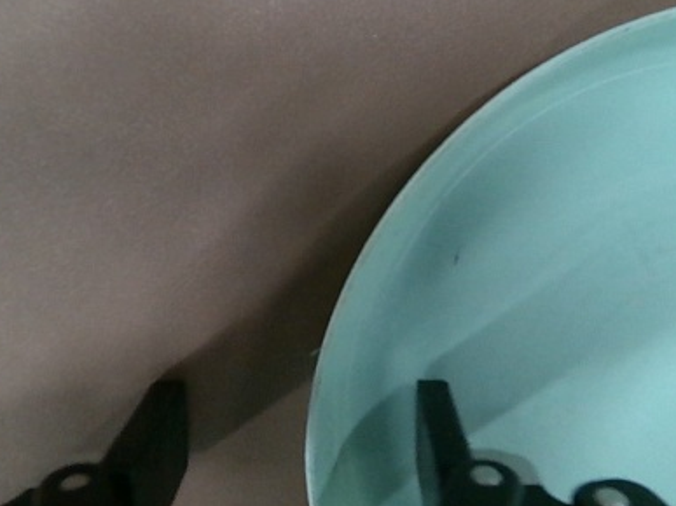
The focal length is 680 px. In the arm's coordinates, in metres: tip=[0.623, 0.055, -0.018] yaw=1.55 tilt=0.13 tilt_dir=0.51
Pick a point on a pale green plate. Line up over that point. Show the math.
Pale green plate: pixel (638, 264)
Spot straight below the gripper: (300, 415)
Offset right in the picture ~ 0.073 m
Offset up in the picture ~ 0.042 m
Picture right, in the arm's axes = (cos(yaw), sin(yaw)) = (cos(1.55), sin(1.55)) = (0.021, 1.000)
Picture up, in the arm's axes = (-sin(yaw), cos(yaw)) = (-1.000, 0.021)
Move = offset right * picture right + offset up * picture up = 0.073 * (0.021, 1.000) + 0.042 * (-1.000, 0.021) = (-0.040, 0.074) m
Goal = tip + move = (0.623, 0.055) + (-0.040, 0.074) = (0.583, 0.129) m
Length of the move = sqrt((-0.040)**2 + 0.074**2) = 0.084 m
Already lined up (within 0.02 m)? 0.084 >= 0.02, so no
